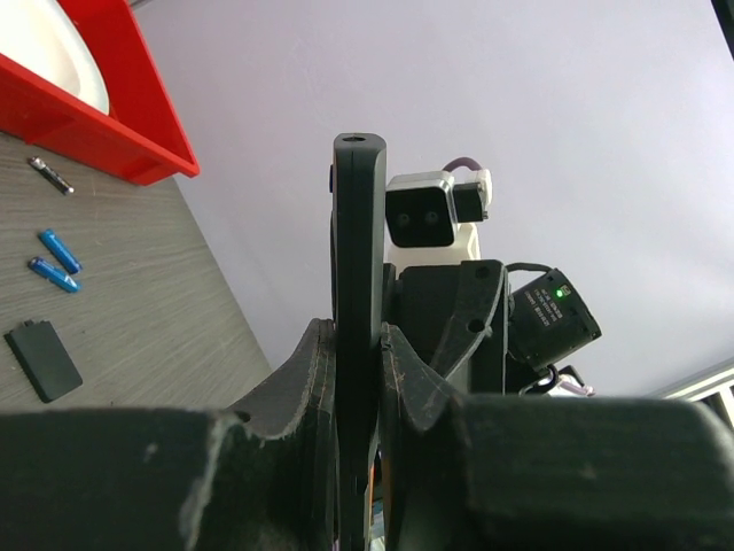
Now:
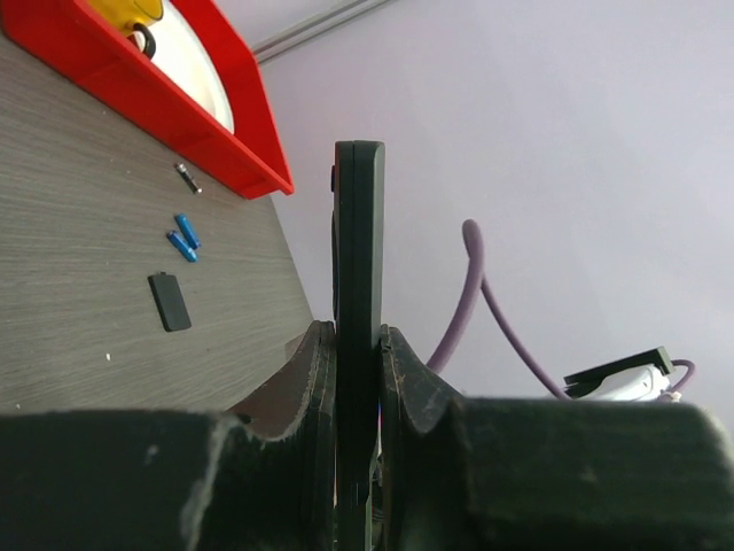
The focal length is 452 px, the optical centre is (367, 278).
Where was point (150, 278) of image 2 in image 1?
[9, 335]
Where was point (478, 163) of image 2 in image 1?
[409, 121]
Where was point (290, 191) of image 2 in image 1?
[195, 172]
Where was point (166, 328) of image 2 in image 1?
[44, 399]
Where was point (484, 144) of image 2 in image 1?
[414, 98]
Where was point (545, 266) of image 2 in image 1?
[486, 230]
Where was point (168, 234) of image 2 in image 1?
[29, 263]
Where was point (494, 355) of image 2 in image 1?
hidden
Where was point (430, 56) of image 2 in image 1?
out of view
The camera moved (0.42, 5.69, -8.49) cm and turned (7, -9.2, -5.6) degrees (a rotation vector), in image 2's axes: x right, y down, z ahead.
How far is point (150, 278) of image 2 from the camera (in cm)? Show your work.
Match in image 1: (9, 335)
Lens distortion: small
Without the rotation = (9, 335) rotated by (-7, 9.2, 5.6) degrees = (104, 354)
Shift in y = 354 - 278 = 76 px
Pixels from centre = 354 - 278 = 76 px
Depth = (focal length * move down - pixels from centre * move ahead) / shift = (452 * 5.69 - 76 * (-8.49)) / 76 = (2571.88 - (-645.24)) / 76 = 3217.12 / 76 = 42.3 cm
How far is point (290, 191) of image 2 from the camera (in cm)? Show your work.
Match in image 1: (195, 172)
Lens distortion: small
Without the rotation = (195, 172) rotated by (-7, 9.2, 5.6) degrees = (284, 221)
Shift in y = 221 - 191 = 30 px
Pixels from centre = 221 - 278 = -57 px
Depth = (focal length * move down - pixels from centre * move ahead) / shift = (452 * 5.69 - (-57) * (-8.49)) / 30 = (2571.88 - 483.93) / 30 = 2087.95 / 30 = 69.6 cm
